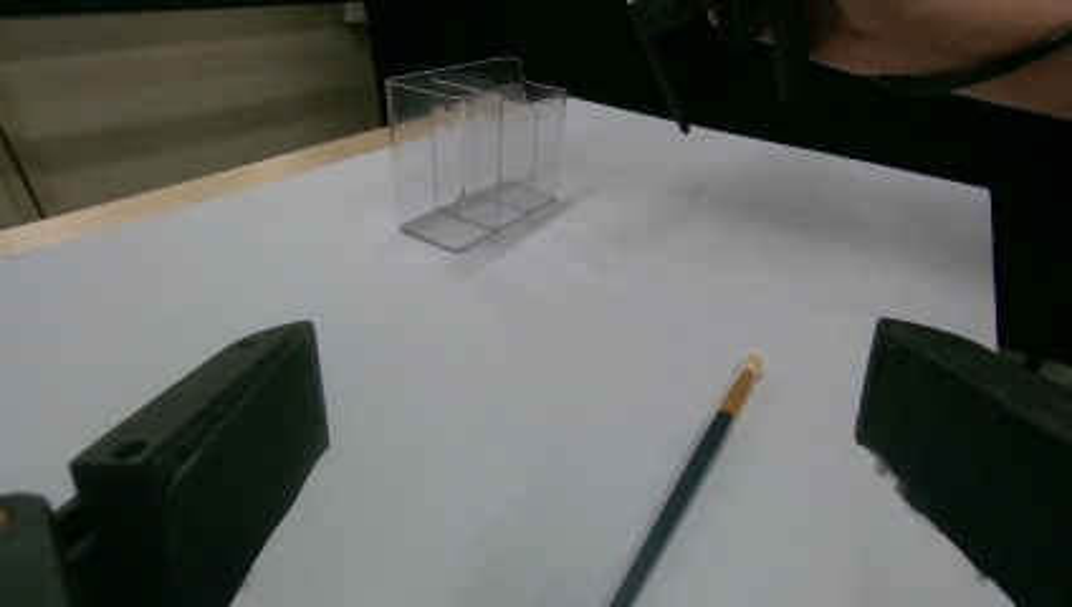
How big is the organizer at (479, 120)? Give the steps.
Real size ~ 12.9 cm
Opposite edges: (473, 63), (487, 234)
Apparent size = sqrt((487 - 473)**2 + (234 - 63)**2) = 172 px
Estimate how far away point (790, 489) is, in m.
0.224
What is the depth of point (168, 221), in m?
0.377
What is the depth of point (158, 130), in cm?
136.4
